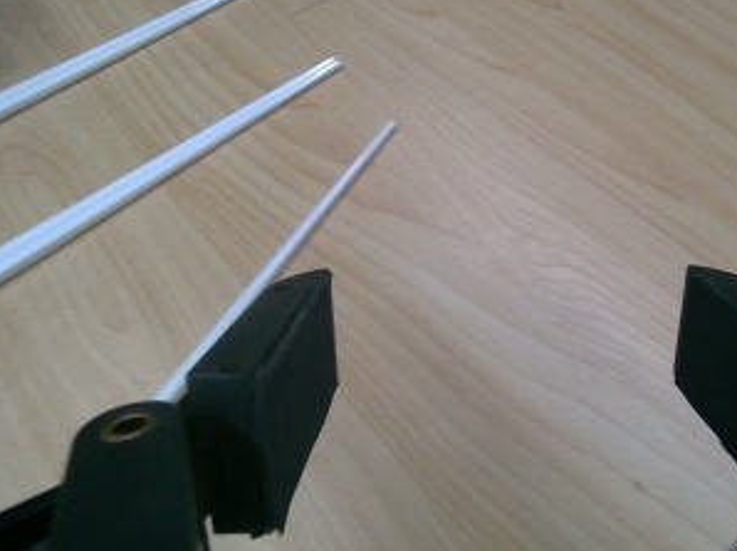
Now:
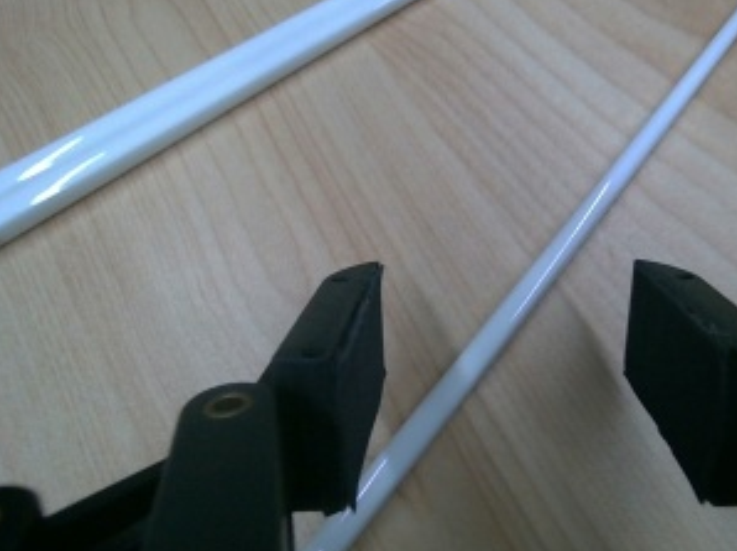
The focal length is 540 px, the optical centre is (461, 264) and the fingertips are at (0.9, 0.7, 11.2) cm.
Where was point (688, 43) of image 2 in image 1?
[340, 168]
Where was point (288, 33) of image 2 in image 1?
[114, 188]
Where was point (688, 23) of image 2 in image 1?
[341, 157]
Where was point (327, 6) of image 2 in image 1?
[138, 171]
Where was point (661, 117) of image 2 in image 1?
[320, 207]
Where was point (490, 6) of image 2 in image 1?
[234, 162]
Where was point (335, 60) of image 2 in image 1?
[143, 200]
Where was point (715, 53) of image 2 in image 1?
[353, 171]
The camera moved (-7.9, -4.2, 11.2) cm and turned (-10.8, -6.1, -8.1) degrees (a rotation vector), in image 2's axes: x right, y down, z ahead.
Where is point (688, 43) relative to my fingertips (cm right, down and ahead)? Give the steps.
In image 1: (340, 168)
Lens distortion: small
Without the rotation = (340, 168) rotated by (10.8, 6.1, 8.1) degrees = (417, 48)
Shift in x = 417 - 688 = -271 px
Pixels from centre = 417 - 461 = -44 px
Depth = (focal length × move right - pixels from centre × move ahead) / shift = (540 × (-7.9) - (-44) × 11.2) / (-271) = (-4266 - (-492.8)) / (-271) = -3773.2 / (-271) = 13.9 cm
Right of the camera = (x - centre x) × depth / focal length = (688 - 461) × 13.9 / 540 = 5.8 cm
Down from the camera = (y - centre y) × depth / focal length = (43 - 264) × 13.9 / 540 = -5.7 cm
Offset = (right, down, depth) - fingertips = (5.8, -5.7, 13.9) - (0.9, 0.7, 11.2) = (4.9, -6.4, 2.7) cm
Between the fingers? no
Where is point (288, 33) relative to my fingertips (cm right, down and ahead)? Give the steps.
In image 1: (114, 188)
Lens distortion: small
Without the rotation = (114, 188) rotated by (10.8, 6.1, 8.1) degrees = (196, 43)
Shift in x = 196 - 288 = -92 px
Pixels from centre = 196 - 461 = -265 px
Depth = (focal length × move right - pixels from centre × move ahead) / shift = (540 × (-7.9) - (-265) × 11.2) / (-92) = (-4266 - (-2968)) / (-92) = -1298 / (-92) = 14.1 cm
Right of the camera = (x - centre x) × depth / focal length = (288 - 461) × 14.1 / 540 = -4.5 cm
Down from the camera = (y - centre y) × depth / focal length = (33 - 264) × 14.1 / 540 = -6.0 cm
Offset = (right, down, depth) - fingertips = (-4.5, -6.0, 14.1) - (0.9, 0.7, 11.2) = (-5.4, -6.7, 2.9) cm
Between the fingers? no
